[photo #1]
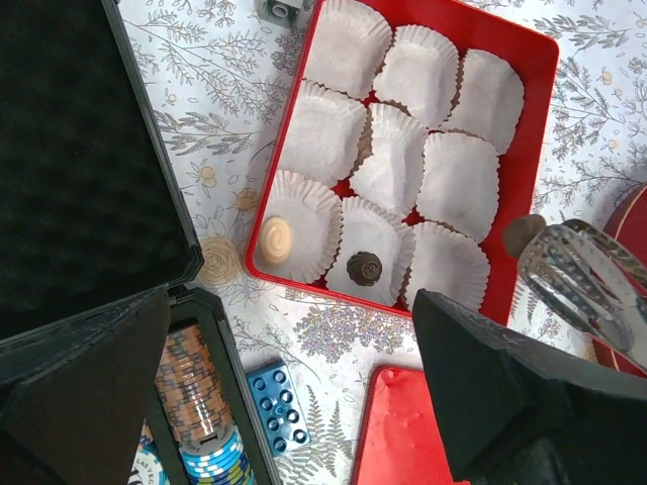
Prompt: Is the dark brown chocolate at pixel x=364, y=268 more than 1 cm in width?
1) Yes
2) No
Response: 1

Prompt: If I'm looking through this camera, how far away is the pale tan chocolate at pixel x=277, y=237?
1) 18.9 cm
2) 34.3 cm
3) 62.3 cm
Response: 2

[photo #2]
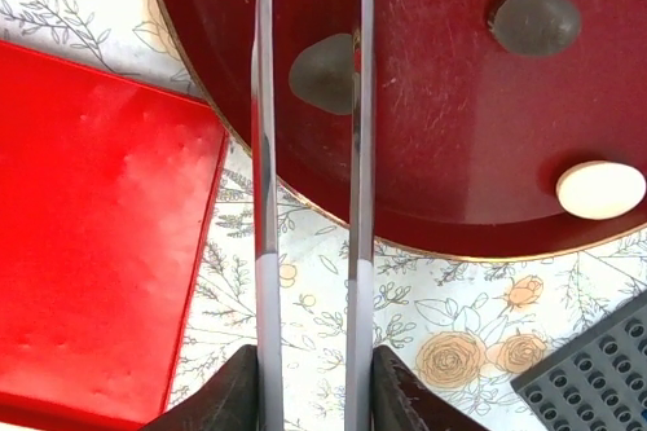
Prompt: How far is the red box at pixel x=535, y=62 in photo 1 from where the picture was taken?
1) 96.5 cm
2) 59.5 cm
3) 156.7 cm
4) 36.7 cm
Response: 4

